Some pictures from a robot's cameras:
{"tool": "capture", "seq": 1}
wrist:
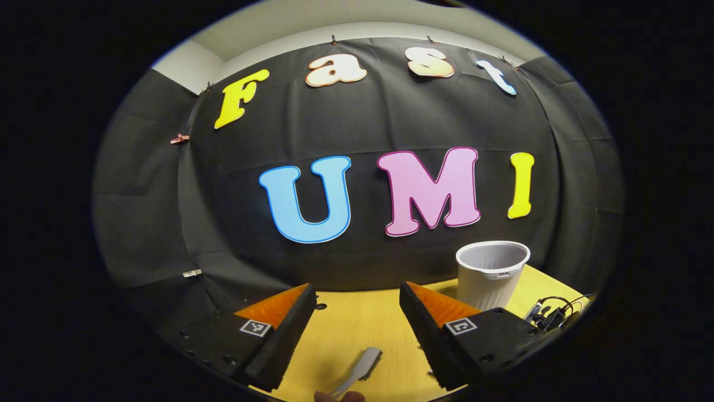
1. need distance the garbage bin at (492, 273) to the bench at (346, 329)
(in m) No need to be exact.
~0.48 metres
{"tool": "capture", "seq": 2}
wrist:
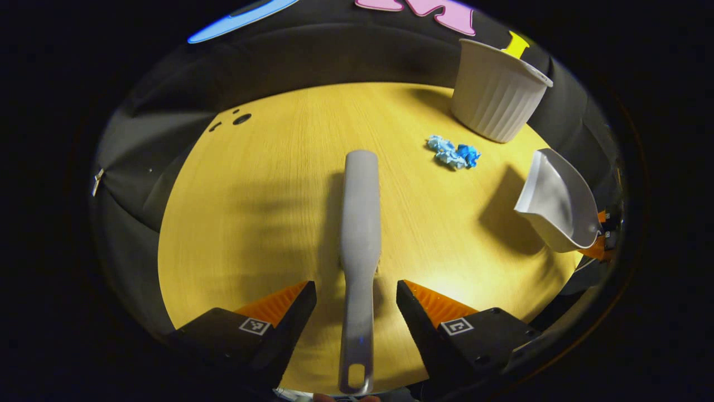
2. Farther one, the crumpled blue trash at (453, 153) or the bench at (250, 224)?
the crumpled blue trash
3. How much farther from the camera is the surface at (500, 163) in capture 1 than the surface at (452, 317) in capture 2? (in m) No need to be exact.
0.39 metres
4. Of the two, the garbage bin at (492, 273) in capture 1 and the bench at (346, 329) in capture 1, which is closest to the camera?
the garbage bin
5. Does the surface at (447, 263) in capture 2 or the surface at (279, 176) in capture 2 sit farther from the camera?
the surface at (279, 176) in capture 2
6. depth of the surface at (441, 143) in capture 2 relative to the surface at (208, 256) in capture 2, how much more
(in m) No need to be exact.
~0.08 metres
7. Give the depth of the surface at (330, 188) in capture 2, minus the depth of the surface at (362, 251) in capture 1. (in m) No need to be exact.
-0.38 metres
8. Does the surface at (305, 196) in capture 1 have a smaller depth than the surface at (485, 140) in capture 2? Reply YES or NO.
NO
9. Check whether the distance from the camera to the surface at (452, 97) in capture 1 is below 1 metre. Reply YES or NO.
YES
